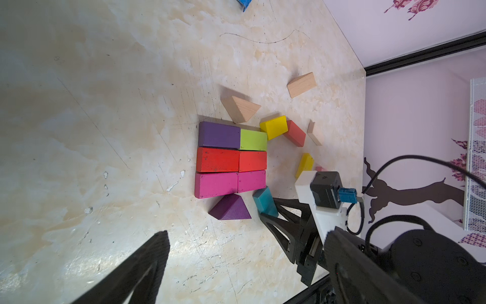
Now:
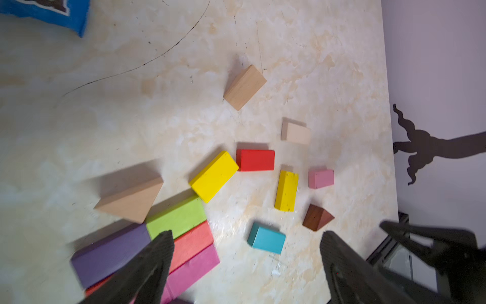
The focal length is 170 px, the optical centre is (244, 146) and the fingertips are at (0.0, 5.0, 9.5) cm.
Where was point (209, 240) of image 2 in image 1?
[264, 166]
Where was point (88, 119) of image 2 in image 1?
[229, 52]
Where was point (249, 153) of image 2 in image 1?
[294, 125]
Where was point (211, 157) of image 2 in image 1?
[273, 116]
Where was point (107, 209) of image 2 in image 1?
[226, 105]
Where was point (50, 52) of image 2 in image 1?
[227, 10]
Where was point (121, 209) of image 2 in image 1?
[240, 105]
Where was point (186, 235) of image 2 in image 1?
[255, 152]
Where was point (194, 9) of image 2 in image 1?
[285, 31]
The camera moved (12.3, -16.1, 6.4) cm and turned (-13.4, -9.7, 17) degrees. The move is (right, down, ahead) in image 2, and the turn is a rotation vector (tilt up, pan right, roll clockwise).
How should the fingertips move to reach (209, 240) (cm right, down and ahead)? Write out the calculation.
Match in image 1: (264, 166)
Lens distortion: small
Without the rotation = (264, 166) rotated by (13.4, 9.7, -17) degrees = (293, 115)
Parallax in y = 115 - 240 = -125 px
Pixels from centre = 115 - 146 = -31 px
Depth = (focal length · move down - pixels from centre · move ahead) / parallax = (170 · (-16.1) - (-31) · 6.4) / (-125) = (-2737 - (-198.4)) / (-125) = -2538.6 / (-125) = 20.3 cm
Right of the camera ≈ -4.2 cm
Down from the camera ≈ 10.6 cm
Offset = (right, down, depth) - fingertips = (-4.2, 10.6, 20.3) - (0.0, 5.0, 9.5) = (-4.2, 5.6, 10.8) cm
Between the fingers? no
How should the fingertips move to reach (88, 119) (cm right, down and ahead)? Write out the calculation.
Match in image 1: (229, 52)
Lens distortion: small
Without the rotation = (229, 52) rotated by (13.4, 9.7, -17) degrees = (220, 0)
Parallax in x = 220 - 88 = 132 px
Pixels from centre = 220 - 244 = -24 px
Depth = (focal length · move right - pixels from centre · move ahead) / parallax = (170 · 12.3 - (-24) · 6.4) / 132 = (2091 - (-153.6)) / 132 = 2244.6 / 132 = 17.0 cm
Right of the camera ≈ -15.7 cm
Down from the camera ≈ -2.5 cm
Offset = (right, down, depth) - fingertips = (-15.7, -2.5, 17.0) - (0.0, 5.0, 9.5) = (-15.7, -7.5, 7.5) cm
Between the fingers? no
